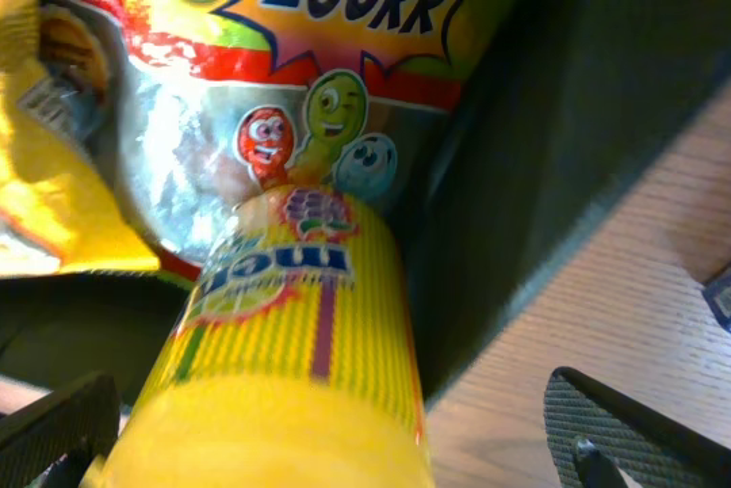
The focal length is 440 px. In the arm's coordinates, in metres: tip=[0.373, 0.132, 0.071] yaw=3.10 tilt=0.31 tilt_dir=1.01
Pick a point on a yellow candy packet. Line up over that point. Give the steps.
Yellow candy packet: at (10, 212)
Where the gripper would land: (363, 193)
Error right in the image ~ -0.077 m
Error up in the image ~ 0.029 m (measured in the arm's xy plane; from this camera angle, the point appears below the landing spot)
Image right, in the arm's axes = (cos(yaw), sin(yaw)) = (cos(3.10), sin(3.10)) = (-0.999, 0.042)
Image up, in the arm's axes = (-sin(yaw), cos(yaw)) = (-0.042, -0.999)
Move = error right * image right + error up * image up = -0.077 * (-0.999, 0.042) + 0.029 * (-0.042, -0.999) = (0.076, -0.032) m
Goal = tip + move = (0.373, 0.132) + (0.076, -0.032) = (0.449, 0.100) m
Distance to move = sqrt(0.076**2 + (-0.032)**2) = 0.082 m
Lined up before the move (within 0.02 m)? 0.082 >= 0.02, so no
